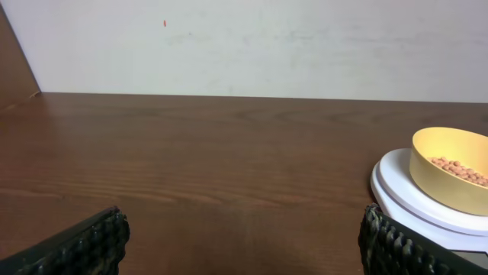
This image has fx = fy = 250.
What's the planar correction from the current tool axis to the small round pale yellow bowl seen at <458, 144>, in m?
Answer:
To line the gripper up with the small round pale yellow bowl seen at <458, 144> in its own frame, it should move 0.27 m right and 0.08 m down.
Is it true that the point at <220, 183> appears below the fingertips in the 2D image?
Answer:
No.
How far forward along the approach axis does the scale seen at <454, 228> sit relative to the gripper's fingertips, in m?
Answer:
The forward offset of the scale seen at <454, 228> from the gripper's fingertips along the approach axis is 0.12 m.
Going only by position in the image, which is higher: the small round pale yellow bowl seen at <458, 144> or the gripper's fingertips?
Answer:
The small round pale yellow bowl seen at <458, 144> is higher in the image.
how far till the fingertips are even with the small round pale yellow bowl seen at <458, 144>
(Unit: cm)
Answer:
The gripper's remaining advance to be level with the small round pale yellow bowl seen at <458, 144> is 21 cm.
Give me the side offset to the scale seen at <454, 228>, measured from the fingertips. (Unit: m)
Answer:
I need to move sideways to line up with the scale seen at <454, 228>, and the move is 0.22 m right.
